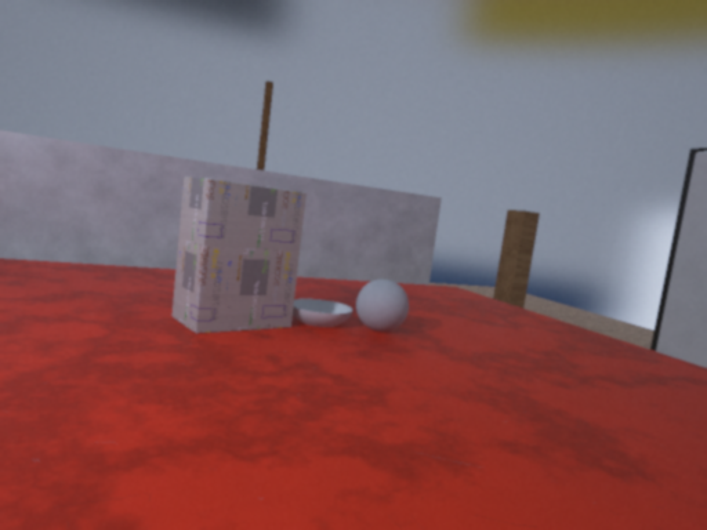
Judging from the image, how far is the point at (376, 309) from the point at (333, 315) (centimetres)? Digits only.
5.2

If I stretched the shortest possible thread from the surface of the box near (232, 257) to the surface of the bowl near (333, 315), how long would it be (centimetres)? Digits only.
1.1

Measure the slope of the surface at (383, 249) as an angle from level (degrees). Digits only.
90

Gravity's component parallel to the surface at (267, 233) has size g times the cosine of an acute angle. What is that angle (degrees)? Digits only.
0

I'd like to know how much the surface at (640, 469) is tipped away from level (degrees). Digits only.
0

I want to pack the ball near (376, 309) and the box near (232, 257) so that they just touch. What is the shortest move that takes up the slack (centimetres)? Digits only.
8.2

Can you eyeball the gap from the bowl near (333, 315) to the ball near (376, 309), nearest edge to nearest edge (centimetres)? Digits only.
0.6

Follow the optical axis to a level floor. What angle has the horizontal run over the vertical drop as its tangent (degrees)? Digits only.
84

